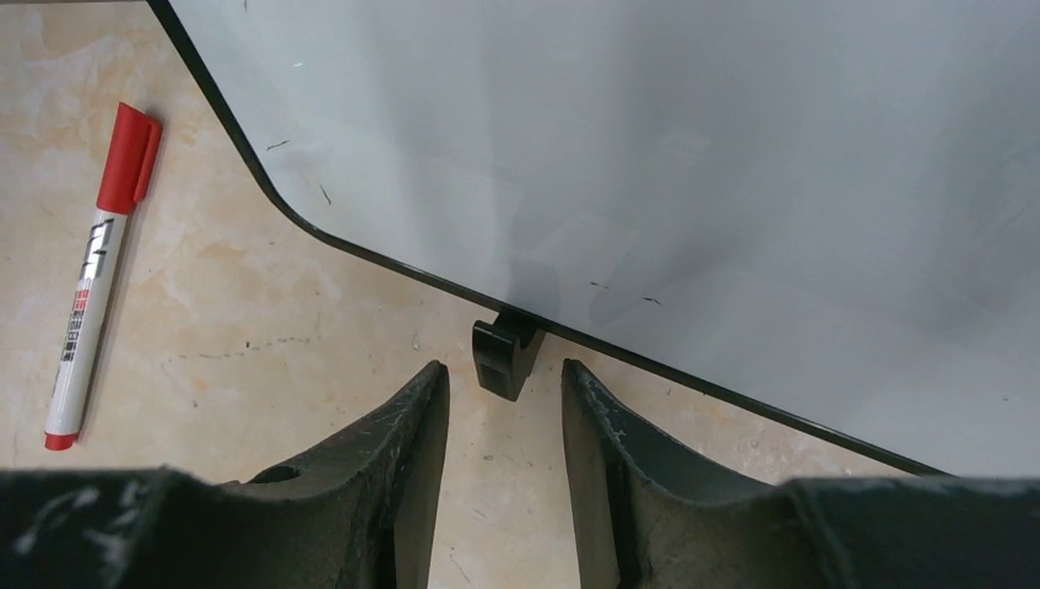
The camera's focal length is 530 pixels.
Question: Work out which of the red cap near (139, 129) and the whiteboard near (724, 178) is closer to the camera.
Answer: the whiteboard

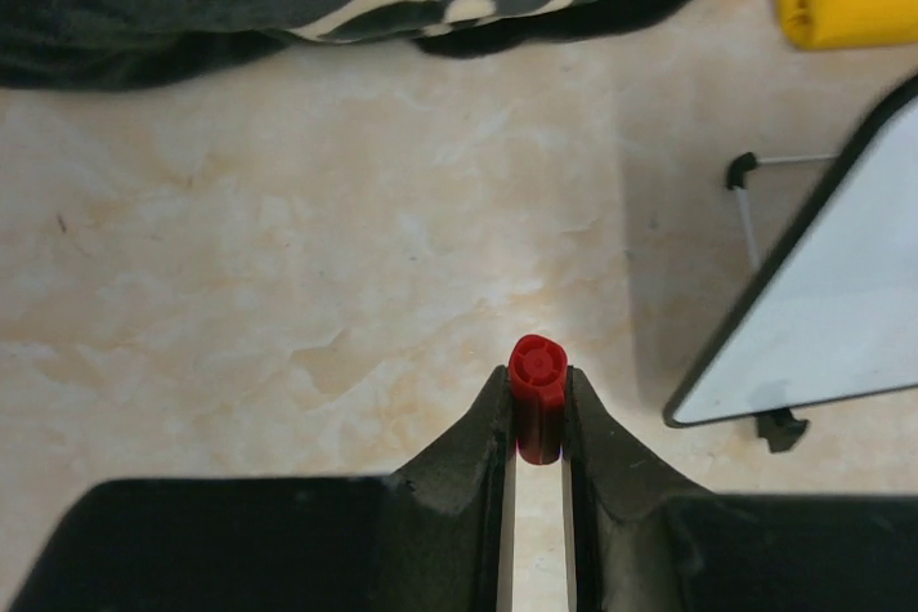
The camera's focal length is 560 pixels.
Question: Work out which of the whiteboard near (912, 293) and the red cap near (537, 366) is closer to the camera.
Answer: the red cap

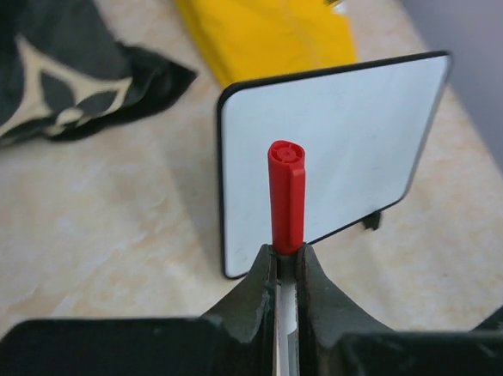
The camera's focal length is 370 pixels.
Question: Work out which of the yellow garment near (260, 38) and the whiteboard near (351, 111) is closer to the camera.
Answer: the whiteboard

